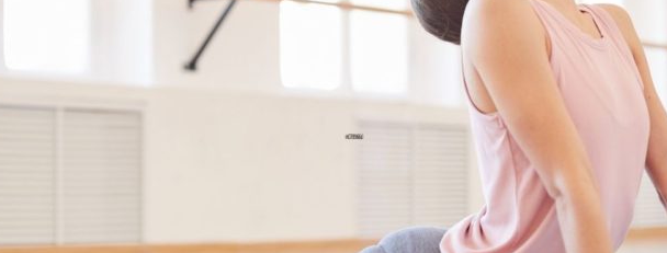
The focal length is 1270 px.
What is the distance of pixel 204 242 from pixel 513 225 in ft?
14.9

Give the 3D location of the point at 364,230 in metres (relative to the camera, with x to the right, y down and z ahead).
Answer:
(0.16, 0.54, 6.57)

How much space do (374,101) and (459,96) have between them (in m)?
1.08

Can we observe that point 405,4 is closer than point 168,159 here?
No

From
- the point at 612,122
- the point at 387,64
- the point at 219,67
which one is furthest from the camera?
the point at 387,64

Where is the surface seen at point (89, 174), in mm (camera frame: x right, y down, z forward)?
(-1068, 211, 5571)

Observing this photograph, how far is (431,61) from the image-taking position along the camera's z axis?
25.2 feet

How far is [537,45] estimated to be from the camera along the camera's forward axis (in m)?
1.36

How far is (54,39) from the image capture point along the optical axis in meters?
5.96

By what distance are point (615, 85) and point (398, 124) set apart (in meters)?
5.29

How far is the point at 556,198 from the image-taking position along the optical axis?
1325mm

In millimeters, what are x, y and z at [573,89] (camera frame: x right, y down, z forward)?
(265, -41, 1399)

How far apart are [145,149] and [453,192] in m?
1.99

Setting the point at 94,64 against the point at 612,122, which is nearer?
the point at 612,122

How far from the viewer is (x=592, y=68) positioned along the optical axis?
1.43m

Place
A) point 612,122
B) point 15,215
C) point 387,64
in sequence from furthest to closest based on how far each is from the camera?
point 387,64 > point 15,215 > point 612,122

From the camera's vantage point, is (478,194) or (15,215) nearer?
(15,215)

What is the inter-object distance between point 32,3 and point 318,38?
1.72 meters

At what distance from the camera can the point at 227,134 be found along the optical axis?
6.01 metres

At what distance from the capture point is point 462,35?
1.40m

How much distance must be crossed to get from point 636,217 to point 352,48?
2.28 meters

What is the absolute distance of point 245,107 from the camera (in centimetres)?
608

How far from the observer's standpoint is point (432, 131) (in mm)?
6898
